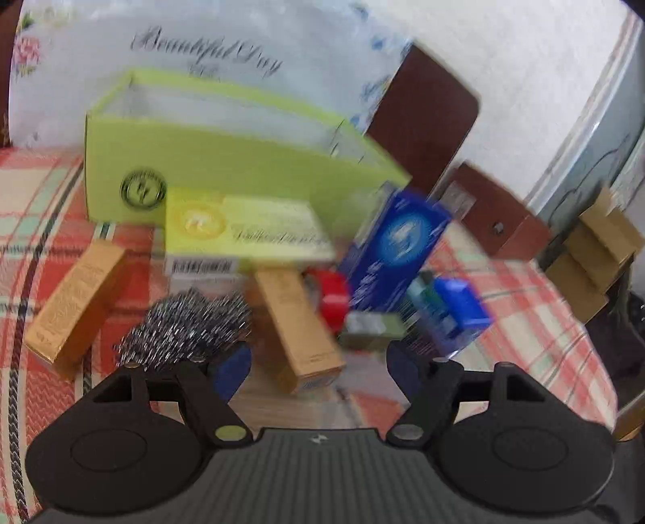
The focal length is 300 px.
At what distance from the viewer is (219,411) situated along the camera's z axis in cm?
6.9

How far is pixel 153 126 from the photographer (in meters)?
0.15

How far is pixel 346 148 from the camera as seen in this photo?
354 mm

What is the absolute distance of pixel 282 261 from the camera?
19.9 centimetres

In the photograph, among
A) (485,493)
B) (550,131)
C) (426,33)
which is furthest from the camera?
(550,131)

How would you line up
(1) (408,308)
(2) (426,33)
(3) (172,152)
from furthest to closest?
(2) (426,33) → (1) (408,308) → (3) (172,152)

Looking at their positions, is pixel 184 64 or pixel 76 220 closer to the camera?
pixel 76 220

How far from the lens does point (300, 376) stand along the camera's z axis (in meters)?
0.15

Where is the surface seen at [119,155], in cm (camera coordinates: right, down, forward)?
(-13.2, -7.8, 15.6)

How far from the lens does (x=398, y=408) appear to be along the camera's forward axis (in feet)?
0.64

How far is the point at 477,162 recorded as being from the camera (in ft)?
1.87

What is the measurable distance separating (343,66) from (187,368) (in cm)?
37.0

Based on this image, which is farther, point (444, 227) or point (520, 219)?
point (520, 219)

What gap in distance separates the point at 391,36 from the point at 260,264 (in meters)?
0.34

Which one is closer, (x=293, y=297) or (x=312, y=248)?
(x=293, y=297)

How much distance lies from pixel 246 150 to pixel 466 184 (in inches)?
19.36

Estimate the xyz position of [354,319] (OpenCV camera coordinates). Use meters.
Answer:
(0.025, 0.033, 0.207)

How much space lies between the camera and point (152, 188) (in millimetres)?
186

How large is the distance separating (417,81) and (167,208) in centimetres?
38.5

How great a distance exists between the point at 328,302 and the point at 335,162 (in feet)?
0.38

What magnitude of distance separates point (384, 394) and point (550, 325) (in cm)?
48.6

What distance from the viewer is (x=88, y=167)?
5.93 inches

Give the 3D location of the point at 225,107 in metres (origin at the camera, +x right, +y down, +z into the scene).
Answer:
(-0.106, -0.189, 0.293)
